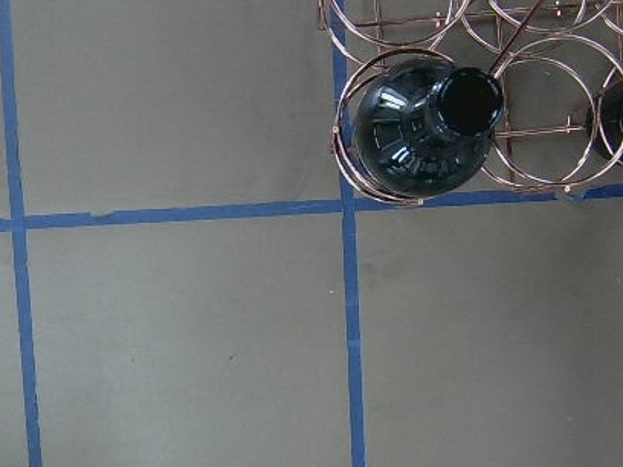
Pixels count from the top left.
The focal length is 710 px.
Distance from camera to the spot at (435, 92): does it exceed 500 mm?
no
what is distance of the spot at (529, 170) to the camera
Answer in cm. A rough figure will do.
52
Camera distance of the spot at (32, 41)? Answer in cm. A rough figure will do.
52
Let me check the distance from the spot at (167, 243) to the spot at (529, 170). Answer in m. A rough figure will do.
0.27
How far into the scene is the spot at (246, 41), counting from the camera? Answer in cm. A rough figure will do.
52
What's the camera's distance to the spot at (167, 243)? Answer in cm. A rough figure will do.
53
